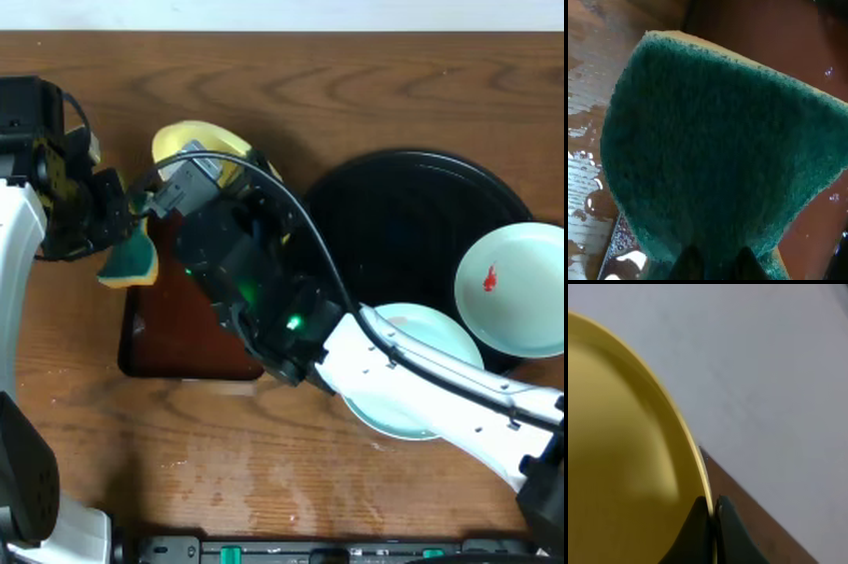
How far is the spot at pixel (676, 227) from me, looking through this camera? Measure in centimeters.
9.4 cm or so.
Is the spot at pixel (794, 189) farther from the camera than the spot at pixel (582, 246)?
No.
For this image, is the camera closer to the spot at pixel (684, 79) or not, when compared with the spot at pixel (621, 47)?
Yes.
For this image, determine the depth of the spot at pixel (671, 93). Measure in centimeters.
It's roughly 8.8 cm from the lens.
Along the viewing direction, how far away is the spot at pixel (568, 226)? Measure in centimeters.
Estimated at 23.2 cm.
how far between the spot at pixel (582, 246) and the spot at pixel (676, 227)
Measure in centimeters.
They're about 16.9 cm apart.
